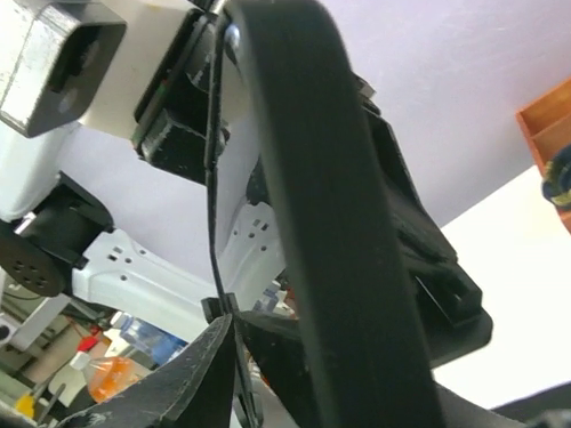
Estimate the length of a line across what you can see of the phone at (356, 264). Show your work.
Real span ≈ 1.3 cm
Endpoints: (291, 279), (400, 255)
Span in pixels = √((400 - 291)² + (279 - 255)²) = 112 px
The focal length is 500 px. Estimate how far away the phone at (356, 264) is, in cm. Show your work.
Depth = focal length · real span / span in pixels = 500 · 1.3 / 112 = 5.8 cm
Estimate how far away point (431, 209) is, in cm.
73.9
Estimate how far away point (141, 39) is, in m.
0.18
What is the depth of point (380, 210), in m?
0.06
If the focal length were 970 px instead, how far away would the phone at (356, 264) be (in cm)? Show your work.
Depth = focal length · real span / span in pixels = 970 · 1.3 / 112 = 11.3 cm
